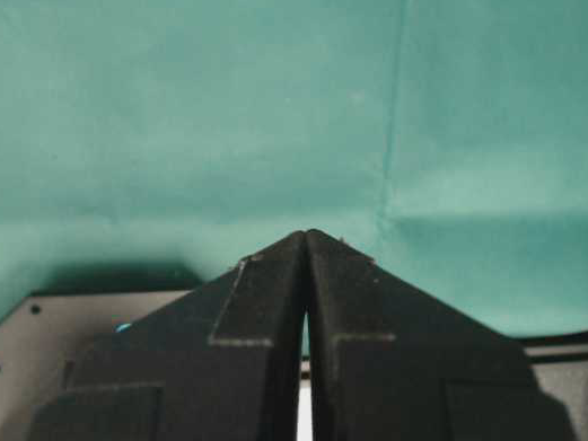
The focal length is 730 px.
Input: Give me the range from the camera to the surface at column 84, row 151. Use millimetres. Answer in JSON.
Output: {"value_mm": 354}
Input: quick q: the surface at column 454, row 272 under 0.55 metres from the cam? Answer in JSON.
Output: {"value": true}
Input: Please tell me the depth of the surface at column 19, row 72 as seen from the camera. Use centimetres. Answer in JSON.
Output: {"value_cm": 33.8}
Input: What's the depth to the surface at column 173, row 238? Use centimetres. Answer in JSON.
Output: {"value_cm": 37.4}
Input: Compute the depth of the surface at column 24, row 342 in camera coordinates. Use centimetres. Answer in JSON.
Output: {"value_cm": 36.8}
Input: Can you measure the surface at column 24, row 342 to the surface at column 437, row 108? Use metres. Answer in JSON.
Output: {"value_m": 0.236}
